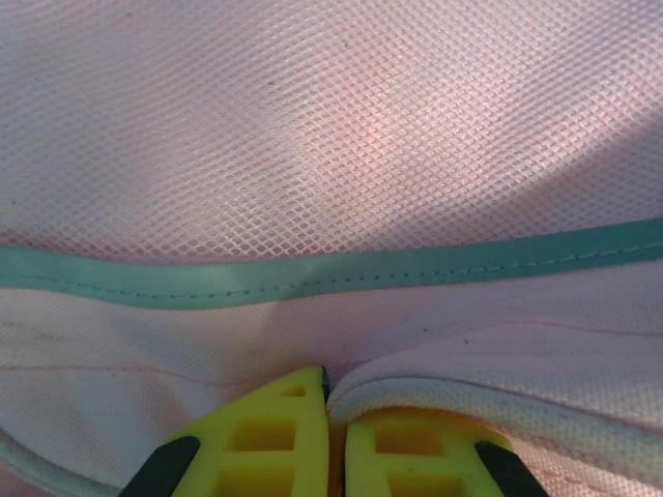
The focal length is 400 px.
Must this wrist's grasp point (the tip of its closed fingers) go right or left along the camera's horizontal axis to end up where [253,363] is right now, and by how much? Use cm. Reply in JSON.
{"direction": "left", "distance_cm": 1.9}

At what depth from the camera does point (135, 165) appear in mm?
83

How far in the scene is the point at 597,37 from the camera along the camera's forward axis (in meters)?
0.082

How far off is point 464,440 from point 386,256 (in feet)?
0.129

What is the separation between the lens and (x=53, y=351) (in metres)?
0.092

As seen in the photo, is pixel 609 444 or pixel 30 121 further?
pixel 30 121

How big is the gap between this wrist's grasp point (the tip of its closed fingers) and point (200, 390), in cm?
3.2

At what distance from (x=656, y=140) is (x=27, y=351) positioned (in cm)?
14.5

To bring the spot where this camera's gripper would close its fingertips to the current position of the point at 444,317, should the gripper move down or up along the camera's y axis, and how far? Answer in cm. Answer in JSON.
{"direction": "up", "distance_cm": 1.9}

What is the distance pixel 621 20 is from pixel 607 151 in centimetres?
2.6

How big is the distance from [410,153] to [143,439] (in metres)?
0.092

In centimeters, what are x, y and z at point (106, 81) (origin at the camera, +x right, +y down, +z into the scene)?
(-4.6, -3.4, 8.1)

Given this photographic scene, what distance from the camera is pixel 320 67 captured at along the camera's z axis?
81mm

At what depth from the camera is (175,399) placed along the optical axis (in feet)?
0.316

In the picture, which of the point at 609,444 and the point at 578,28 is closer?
the point at 609,444

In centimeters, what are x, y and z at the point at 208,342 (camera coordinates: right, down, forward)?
(-2.8, 2.1, 9.1)

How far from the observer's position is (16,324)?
0.090 m

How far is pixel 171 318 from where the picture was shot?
0.090 metres

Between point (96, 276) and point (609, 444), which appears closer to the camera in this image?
point (609, 444)

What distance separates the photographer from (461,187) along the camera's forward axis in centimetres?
8.6

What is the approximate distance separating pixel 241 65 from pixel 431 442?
0.078 m

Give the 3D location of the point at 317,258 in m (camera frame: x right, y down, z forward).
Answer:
(-0.003, 0.002, 0.088)

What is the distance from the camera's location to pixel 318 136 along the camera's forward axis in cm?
8.3

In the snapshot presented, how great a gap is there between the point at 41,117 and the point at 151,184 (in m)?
0.025

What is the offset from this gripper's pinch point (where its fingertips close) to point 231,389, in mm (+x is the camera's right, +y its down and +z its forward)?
(-25, -1, 2)
